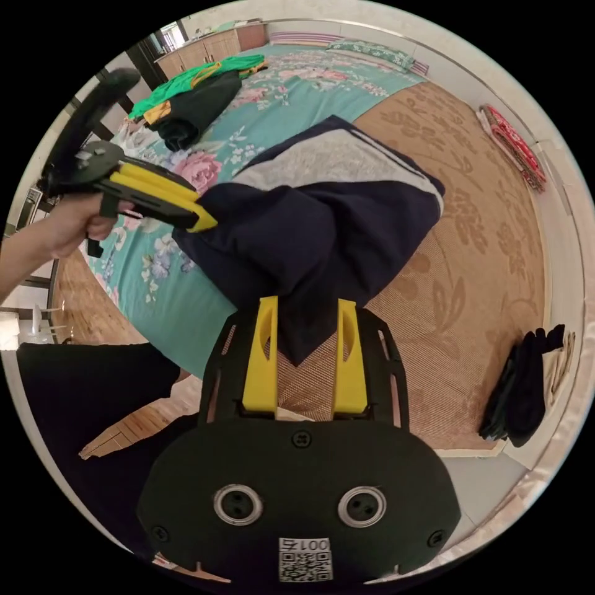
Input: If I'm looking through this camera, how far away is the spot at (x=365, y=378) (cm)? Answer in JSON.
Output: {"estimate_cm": 7}
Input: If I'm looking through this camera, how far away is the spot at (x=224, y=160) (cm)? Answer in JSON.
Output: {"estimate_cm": 24}
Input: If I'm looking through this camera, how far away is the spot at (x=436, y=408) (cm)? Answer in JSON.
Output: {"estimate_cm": 21}
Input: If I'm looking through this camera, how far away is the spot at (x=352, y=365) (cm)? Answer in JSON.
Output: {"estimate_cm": 7}
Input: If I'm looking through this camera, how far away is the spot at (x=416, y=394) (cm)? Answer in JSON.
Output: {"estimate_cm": 21}
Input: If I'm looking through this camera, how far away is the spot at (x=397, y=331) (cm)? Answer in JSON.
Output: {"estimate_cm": 22}
